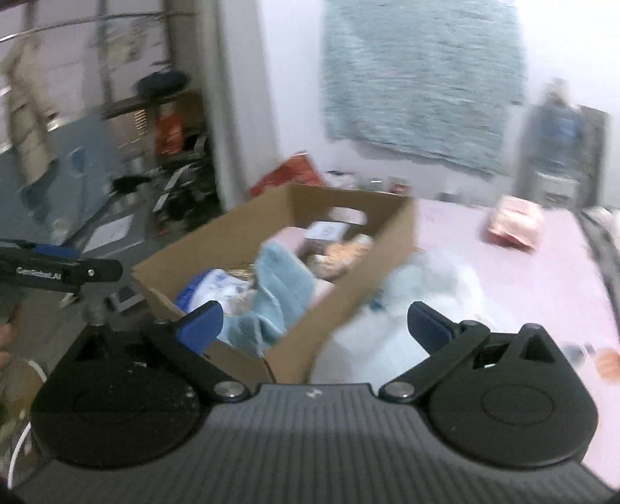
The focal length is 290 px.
The distance from the camera to the point at (286, 443) comes out to 0.04 m.
The distance from the camera to the point at (176, 7) comes out to 2.06 m.
The distance from the camera to the point at (181, 125) comes out to 2.17 m.
The distance from the camera to the point at (272, 258) comes out to 0.35 m.
